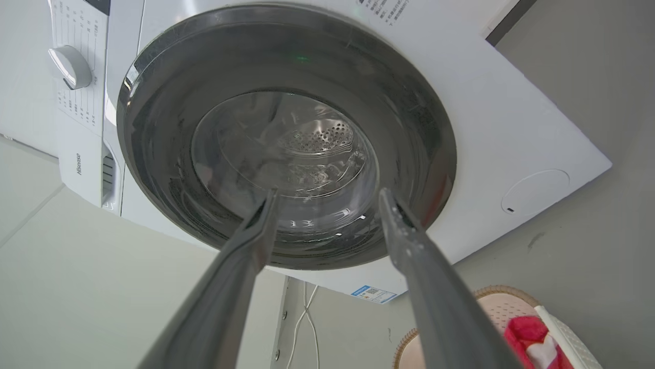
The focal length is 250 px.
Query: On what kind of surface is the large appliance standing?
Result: A plain grey floor
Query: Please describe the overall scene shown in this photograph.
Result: The photograph shows a white front-loading washing machine at a tilted angle, with its round, dark-rimmed door facing the camera. Two grey gripper fingers extend from the bottom edge towards the door. A basket holding red and white fabric sits on the floor at the lower right.
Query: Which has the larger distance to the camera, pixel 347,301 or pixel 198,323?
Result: pixel 347,301
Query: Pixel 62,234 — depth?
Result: roughly 1.000 m
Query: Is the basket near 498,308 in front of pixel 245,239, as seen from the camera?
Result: no
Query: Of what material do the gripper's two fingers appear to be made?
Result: They appear to be made of a smooth grey metal or plastic.
